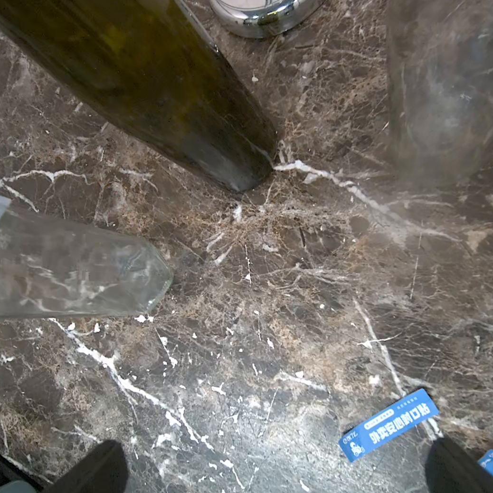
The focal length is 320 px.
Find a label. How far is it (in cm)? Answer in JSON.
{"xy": [415, 408], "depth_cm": 24.2}
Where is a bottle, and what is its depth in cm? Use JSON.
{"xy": [127, 45], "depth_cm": 14.3}
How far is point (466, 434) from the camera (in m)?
0.23
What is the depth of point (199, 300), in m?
0.31
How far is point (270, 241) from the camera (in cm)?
29.1
